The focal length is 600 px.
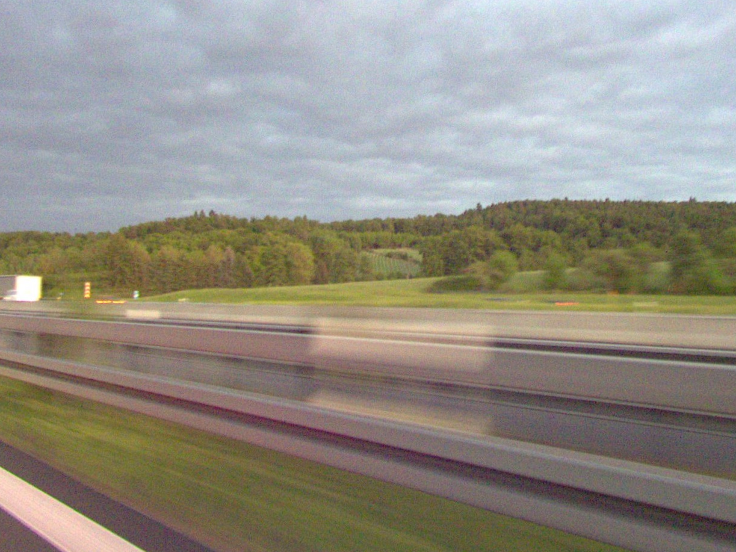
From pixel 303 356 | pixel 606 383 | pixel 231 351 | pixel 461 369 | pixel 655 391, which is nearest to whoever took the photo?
pixel 655 391

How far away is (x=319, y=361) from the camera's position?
47.4ft

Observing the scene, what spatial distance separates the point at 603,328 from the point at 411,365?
307 inches

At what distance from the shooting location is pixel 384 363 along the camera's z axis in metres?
13.8

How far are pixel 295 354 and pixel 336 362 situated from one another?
2081 millimetres

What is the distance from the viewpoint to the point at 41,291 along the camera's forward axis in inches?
3081

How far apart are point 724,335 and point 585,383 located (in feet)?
25.4

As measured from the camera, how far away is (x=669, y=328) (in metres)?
16.7

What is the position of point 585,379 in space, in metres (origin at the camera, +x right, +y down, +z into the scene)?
(3.98, 1.83, 10.83)

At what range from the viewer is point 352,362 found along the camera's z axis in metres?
14.0

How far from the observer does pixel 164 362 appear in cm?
1016

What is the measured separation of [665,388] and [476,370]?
3.67 meters

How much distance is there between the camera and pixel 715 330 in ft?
52.4

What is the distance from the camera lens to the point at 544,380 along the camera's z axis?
10.8 meters

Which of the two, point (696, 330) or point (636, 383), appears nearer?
point (636, 383)

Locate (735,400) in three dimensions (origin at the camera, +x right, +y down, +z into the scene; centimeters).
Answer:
(541, 178, 865)

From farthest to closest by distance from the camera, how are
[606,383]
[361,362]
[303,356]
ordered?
[303,356], [361,362], [606,383]

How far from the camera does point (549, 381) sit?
1073 cm

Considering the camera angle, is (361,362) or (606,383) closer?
(606,383)

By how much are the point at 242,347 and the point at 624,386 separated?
37.7 feet

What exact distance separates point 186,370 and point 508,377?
675 centimetres

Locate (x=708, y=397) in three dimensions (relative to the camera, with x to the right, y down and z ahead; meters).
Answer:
(5.22, 1.80, 9.01)

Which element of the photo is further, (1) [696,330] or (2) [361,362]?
(1) [696,330]
